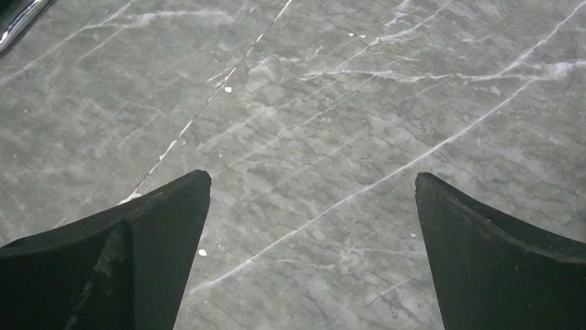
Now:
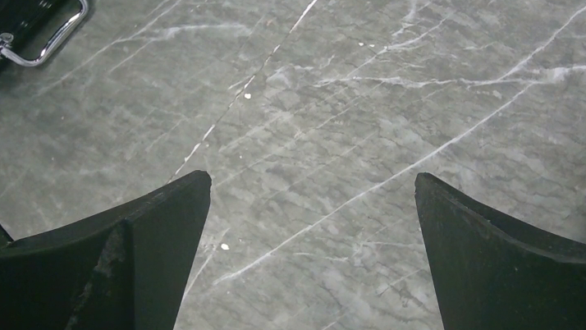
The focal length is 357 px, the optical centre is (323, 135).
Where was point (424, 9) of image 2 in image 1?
out of view
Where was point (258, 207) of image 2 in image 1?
[239, 210]
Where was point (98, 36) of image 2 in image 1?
[65, 22]
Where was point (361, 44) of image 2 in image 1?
[351, 35]
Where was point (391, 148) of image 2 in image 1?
[382, 147]
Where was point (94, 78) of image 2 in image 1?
[61, 68]
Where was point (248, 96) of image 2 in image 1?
[228, 89]
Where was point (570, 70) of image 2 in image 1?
[574, 65]
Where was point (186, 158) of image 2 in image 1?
[161, 157]
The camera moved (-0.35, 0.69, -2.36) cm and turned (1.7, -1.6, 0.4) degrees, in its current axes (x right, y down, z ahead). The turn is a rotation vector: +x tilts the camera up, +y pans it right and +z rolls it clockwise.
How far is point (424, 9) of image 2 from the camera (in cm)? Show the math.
Match in image 1: out of view, so can't triangulate
Depth ≈ 34.5 cm
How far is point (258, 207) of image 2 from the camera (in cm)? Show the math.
Match in image 1: (239, 210)
Lens distortion: small
Without the rotation = (239, 210) rotated by (-1.7, 1.6, -0.4) degrees = (249, 221)
Parallax in y = 221 - 207 = 14 px
Pixels from centre = 221 - 135 = 86 px
Depth = (focal length × move down - pixels from centre × move ahead) / parallax = (357 × 0.69 - 86 × (-2.36)) / 14 = (246.33 - (-202.96)) / 14 = 449.29 / 14 = 32.1 cm
